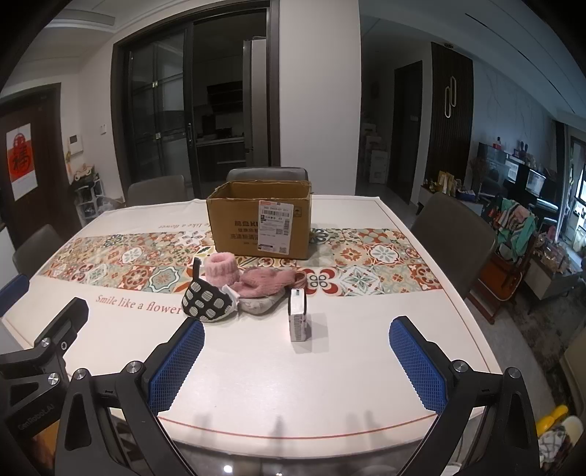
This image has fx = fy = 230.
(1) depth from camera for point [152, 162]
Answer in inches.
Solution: About 65.0 inches.
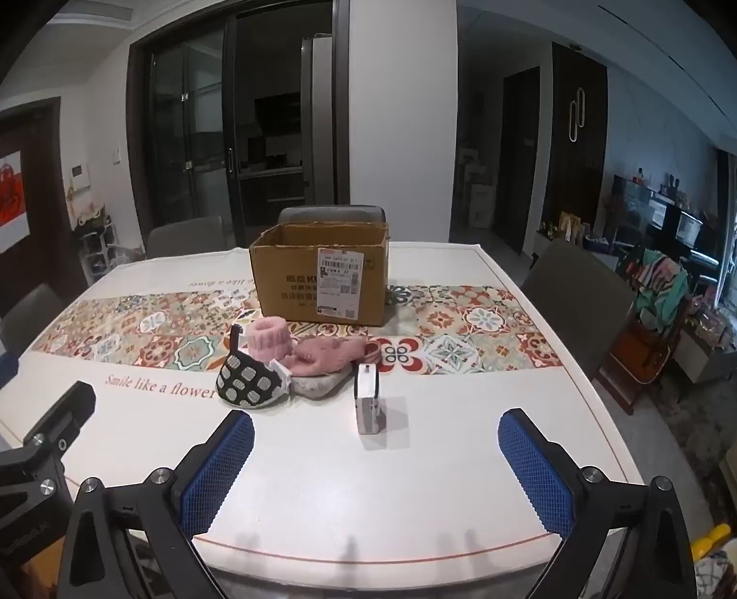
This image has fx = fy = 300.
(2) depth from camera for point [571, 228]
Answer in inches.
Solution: About 80.8 inches.
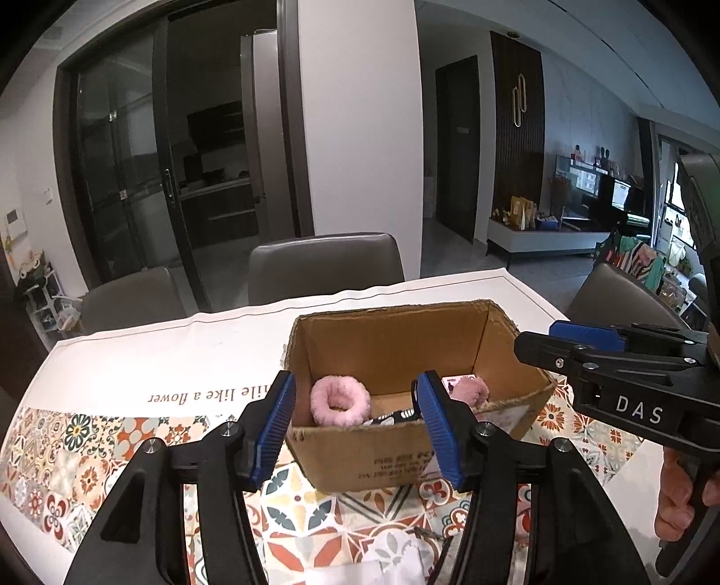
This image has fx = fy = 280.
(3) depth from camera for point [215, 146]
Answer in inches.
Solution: About 104.2 inches.
